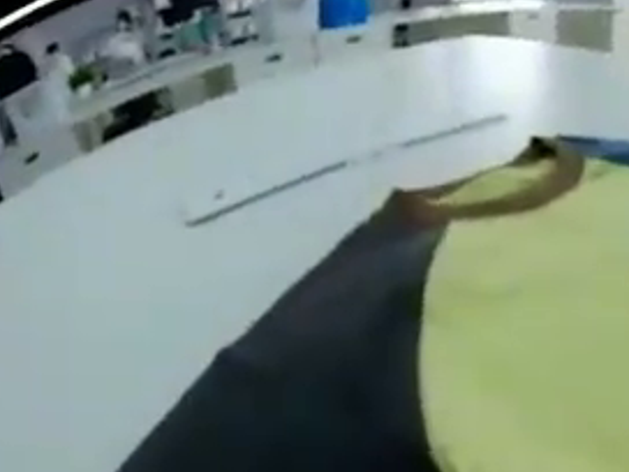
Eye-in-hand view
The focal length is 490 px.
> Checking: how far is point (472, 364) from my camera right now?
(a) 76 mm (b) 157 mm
b
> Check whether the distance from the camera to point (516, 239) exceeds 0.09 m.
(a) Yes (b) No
a
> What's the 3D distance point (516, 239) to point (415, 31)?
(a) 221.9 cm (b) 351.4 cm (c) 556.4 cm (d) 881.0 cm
b
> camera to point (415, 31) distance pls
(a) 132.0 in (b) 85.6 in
a
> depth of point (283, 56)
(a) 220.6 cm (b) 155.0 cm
a
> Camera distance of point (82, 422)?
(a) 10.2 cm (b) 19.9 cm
b
